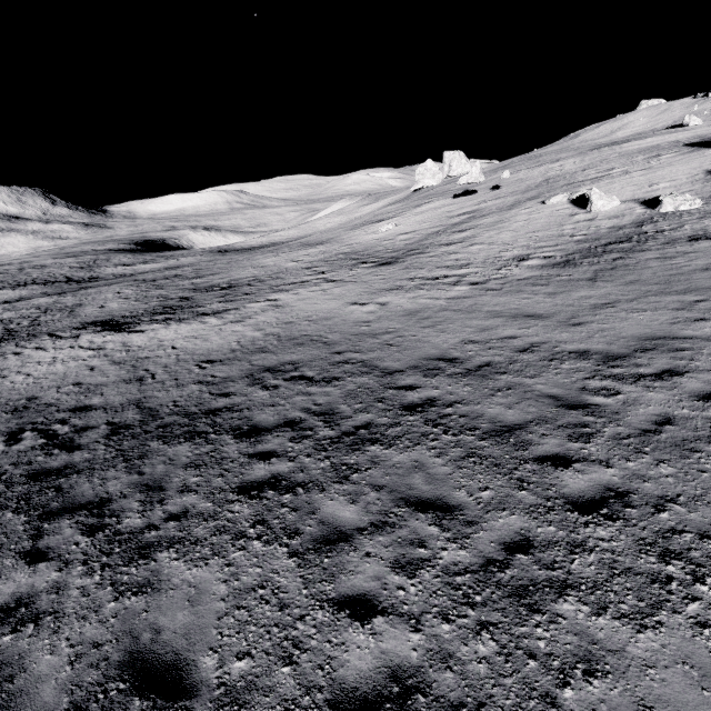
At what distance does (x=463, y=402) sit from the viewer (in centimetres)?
850

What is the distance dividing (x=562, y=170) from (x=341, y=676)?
48.6 meters

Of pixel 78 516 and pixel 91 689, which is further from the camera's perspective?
pixel 78 516

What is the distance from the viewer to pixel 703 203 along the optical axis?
18.6 metres

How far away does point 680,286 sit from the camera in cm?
1188

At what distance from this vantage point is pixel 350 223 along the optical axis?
55.2 metres

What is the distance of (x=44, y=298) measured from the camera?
41.3 metres

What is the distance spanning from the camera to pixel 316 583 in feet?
16.1

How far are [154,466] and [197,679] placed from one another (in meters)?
5.19

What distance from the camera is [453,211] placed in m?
38.2

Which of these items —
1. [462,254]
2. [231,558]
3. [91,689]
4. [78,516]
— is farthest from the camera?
[462,254]

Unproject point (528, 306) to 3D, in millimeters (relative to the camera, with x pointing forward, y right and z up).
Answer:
(13586, 6602, 1889)

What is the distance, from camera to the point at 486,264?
20.5m

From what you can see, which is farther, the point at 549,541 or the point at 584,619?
the point at 549,541

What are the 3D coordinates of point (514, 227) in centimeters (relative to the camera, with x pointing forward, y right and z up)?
(2611, 1171, 942)

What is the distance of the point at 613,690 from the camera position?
340 cm

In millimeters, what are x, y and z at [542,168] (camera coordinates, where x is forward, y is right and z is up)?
(44656, 23514, 23514)

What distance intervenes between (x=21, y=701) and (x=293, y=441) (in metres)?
5.23

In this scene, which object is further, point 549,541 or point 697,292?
point 697,292

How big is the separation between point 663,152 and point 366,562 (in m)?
42.5

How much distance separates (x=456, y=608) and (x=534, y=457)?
124 inches

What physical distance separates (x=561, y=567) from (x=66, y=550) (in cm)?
793

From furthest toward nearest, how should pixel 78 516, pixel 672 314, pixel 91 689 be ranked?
pixel 672 314
pixel 78 516
pixel 91 689
